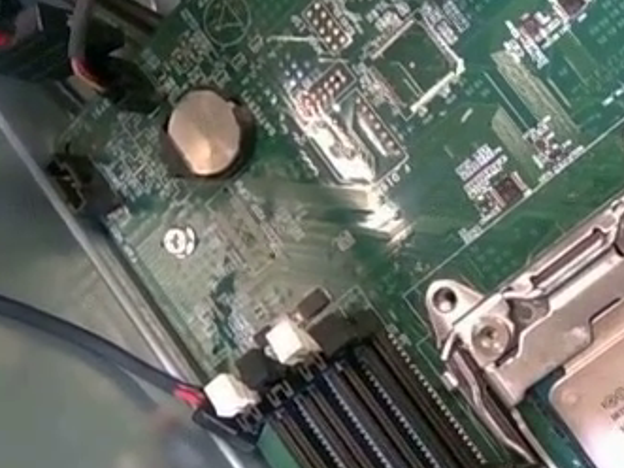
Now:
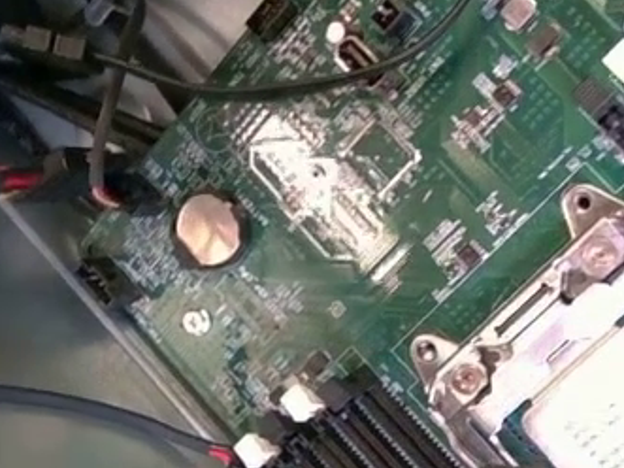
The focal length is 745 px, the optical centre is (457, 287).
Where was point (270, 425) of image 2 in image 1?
[251, 367]
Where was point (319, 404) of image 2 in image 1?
[311, 347]
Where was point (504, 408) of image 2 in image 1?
[530, 375]
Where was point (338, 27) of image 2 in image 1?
out of view
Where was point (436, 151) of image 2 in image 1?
[483, 63]
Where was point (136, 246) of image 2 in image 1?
[120, 148]
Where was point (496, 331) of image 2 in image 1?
[531, 282]
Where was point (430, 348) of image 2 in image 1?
[450, 296]
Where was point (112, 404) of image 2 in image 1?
[67, 321]
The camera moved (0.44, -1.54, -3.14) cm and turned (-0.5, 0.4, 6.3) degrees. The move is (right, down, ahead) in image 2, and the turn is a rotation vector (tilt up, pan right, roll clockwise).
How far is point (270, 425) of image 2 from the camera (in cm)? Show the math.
Same point in image 1: (251, 367)
Lens distortion: small
Without the rotation = (251, 367) rotated by (0.5, -0.4, -6.3) degrees = (255, 383)
Shift in y = 383 - 425 = -42 px
Pixels from centre = 383 - 287 = 96 px
Depth = (focal length * move down - pixels from centre * move ahead) / shift = (745 * (-1.54) - 96 * (-3.14)) / (-42) = (-1147.3 - (-301.44)) / (-42) = -845.86 / (-42) = 20.1 cm
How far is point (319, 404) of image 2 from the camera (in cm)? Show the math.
Same point in image 1: (311, 347)
Lens distortion: small
Without the rotation = (311, 347) rotated by (0.5, -0.4, -6.3) degrees = (313, 357)
Shift in y = 357 - 404 = -47 px
Pixels from centre = 357 - 287 = 70 px
Depth = (focal length * move down - pixels from centre * move ahead) / shift = (745 * (-1.54) - 70 * (-3.14)) / (-47) = (-1147.3 - (-219.8)) / (-47) = -927.5 / (-47) = 19.7 cm
